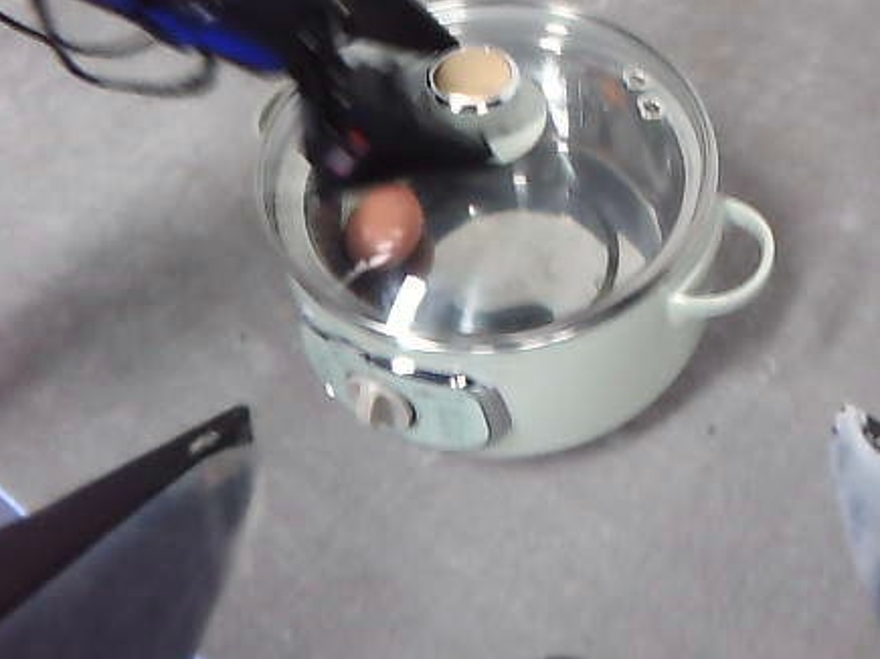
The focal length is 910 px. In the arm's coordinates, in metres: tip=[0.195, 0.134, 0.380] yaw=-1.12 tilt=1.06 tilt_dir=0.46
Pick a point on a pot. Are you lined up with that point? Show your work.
Pot: pixel (555, 358)
Where the gripper would land if lowered vertically: below the picture
Error right in the picture ≈ 0.001 m
Error up in the picture ≈ 0.167 m
Picture right, in the arm's axes = (cos(yaw), sin(yaw)) = (cos(-1.12), sin(-1.12)) = (0.436, -0.900)
Picture up, in the arm's axes = (-sin(yaw), cos(yaw)) = (0.900, 0.436)
Move = error right * picture right + error up * picture up = 0.001 * (0.436, -0.900) + 0.167 * (0.900, 0.436) = (0.151, 0.072) m
Goal = tip + move = (0.195, 0.134) + (0.151, 0.072) = (0.346, 0.206) m
Distance to move = sqrt(0.151^2 + 0.072^2) = 0.167 m
Lined up (within 0.02 m)? 0.167 >= 0.02, so no
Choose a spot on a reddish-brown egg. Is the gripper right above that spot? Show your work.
Reddish-brown egg: pixel (387, 223)
Where the gripper would land if lowered vertically: below the picture
Error right in the picture ≈ -0.098 m
Error up in the picture ≈ 0.289 m
Picture right, in the arm's axes = (cos(yaw), sin(yaw)) = (cos(-1.12), sin(-1.12)) = (0.436, -0.900)
Picture up, in the arm's axes = (-sin(yaw), cos(yaw)) = (0.900, 0.436)
Move = error right * picture right + error up * picture up = -0.098 * (0.436, -0.900) + 0.289 * (0.900, 0.436) = (0.217, 0.214) m
Goal = tip + move = (0.195, 0.134) + (0.217, 0.214) = (0.412, 0.348) m
Distance to move = sqrt(0.217^2 + 0.214^2) = 0.305 m
Lined up (within 0.02 m)? 0.305 >= 0.02, so no
